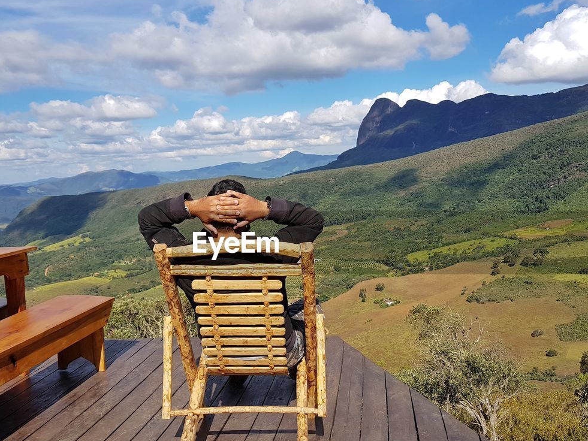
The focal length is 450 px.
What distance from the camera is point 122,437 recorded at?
9.64 feet

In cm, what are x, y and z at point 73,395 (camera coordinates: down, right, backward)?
(145, -182, -361)

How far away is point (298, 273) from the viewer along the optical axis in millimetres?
2291

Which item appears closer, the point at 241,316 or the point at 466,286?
the point at 241,316

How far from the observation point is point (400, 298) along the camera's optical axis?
62986 mm

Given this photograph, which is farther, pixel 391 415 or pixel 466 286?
pixel 466 286

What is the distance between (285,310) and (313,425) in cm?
107

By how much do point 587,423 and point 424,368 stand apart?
8872 millimetres

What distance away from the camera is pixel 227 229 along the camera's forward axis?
2510 millimetres

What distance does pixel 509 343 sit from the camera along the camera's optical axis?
4382 cm

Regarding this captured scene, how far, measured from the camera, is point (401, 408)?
341cm

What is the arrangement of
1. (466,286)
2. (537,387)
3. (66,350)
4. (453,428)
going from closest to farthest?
(453,428) < (66,350) < (537,387) < (466,286)

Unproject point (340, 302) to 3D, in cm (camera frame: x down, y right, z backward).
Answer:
(1173, 663, -6358)

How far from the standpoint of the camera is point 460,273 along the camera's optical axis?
70.9 metres

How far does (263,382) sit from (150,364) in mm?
1228

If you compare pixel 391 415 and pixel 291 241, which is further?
pixel 391 415

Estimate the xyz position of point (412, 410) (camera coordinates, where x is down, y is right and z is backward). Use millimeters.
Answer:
(1458, 909, -3394)

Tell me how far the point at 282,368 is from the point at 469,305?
58.3m

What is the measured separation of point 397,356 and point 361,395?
132 feet

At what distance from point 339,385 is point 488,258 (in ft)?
269

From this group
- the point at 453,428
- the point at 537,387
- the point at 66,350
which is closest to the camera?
the point at 453,428

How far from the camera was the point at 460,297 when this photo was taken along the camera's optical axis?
58.9 metres

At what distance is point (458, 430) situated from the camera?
3.11 m
